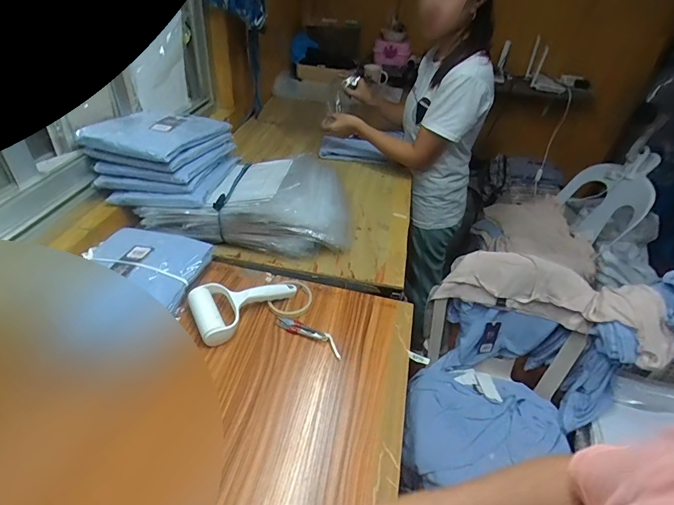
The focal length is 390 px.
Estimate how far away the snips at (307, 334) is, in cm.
68.6
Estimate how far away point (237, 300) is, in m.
0.69
